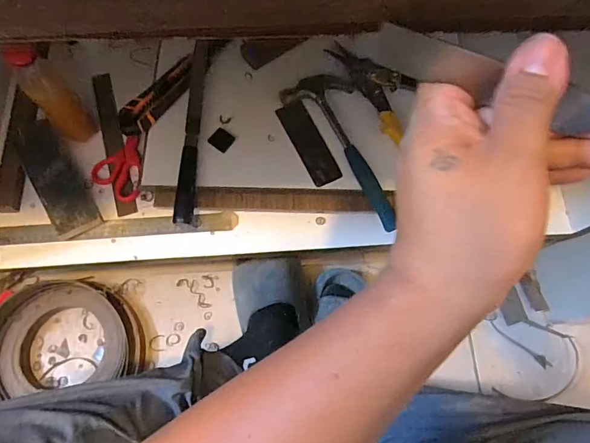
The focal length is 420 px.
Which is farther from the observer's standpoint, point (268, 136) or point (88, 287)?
point (88, 287)

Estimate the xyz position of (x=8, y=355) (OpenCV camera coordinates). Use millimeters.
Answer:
(-449, 210, 663)

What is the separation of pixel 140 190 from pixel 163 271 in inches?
6.86

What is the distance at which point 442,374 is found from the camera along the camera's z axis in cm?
70.5

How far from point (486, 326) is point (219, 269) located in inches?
18.09

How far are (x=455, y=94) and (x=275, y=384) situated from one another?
16.4 centimetres

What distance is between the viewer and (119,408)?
1.487 feet

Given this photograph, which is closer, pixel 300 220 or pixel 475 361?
pixel 300 220

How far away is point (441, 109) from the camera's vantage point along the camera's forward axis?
0.200 m

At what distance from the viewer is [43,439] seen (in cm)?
40.0

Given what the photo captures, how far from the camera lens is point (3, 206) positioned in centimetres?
60.0

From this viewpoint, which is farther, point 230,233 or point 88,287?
point 88,287

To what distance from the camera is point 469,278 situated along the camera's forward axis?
178 mm

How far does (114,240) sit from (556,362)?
2.382 ft

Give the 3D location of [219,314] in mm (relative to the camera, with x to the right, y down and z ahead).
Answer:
(-126, 155, 709)

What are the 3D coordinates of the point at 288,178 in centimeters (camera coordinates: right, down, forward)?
(-1.0, -6.2, 60.2)

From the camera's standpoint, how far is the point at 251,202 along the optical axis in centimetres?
60.7

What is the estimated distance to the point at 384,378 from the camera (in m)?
0.184

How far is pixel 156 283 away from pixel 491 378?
0.574 meters

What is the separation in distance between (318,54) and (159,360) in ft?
1.777

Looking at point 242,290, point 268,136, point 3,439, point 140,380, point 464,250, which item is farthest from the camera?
point 242,290

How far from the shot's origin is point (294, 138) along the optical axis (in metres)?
0.609

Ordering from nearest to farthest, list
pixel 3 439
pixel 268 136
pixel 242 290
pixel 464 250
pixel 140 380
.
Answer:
pixel 464 250
pixel 3 439
pixel 140 380
pixel 268 136
pixel 242 290
